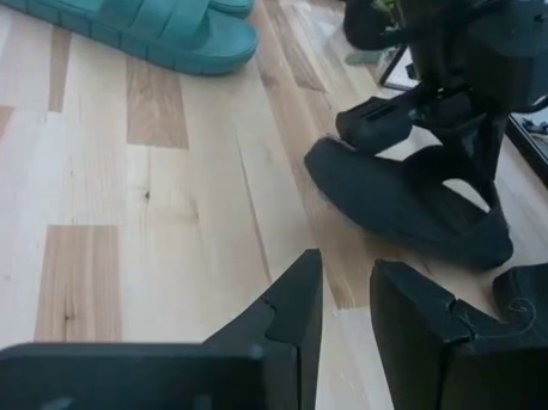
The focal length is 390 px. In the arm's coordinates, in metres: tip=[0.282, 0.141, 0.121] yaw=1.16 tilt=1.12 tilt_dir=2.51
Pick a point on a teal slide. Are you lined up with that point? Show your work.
Teal slide: at (159, 19)
Where the gripper would land if lowered straight down: (219, 390)
Error right in the image: about -0.106 m
Error up in the image: about 0.278 m
Image right, in the arm's axes = (cos(yaw), sin(yaw)) = (cos(1.16), sin(1.16)) = (0.399, 0.917)
Image up, in the arm's axes = (-sin(yaw), cos(yaw)) = (-0.917, 0.399)
Move = error right * image right + error up * image up = -0.106 * (0.399, 0.917) + 0.278 * (-0.917, 0.399) = (-0.297, 0.014) m
New position = tip + move = (0.282, 0.141) + (-0.297, 0.014) = (-0.015, 0.155) m
Distance to move = sqrt((-0.297)^2 + 0.014^2) = 0.297 m
Lined up (within 0.02 m)? 0.297 >= 0.02, so no
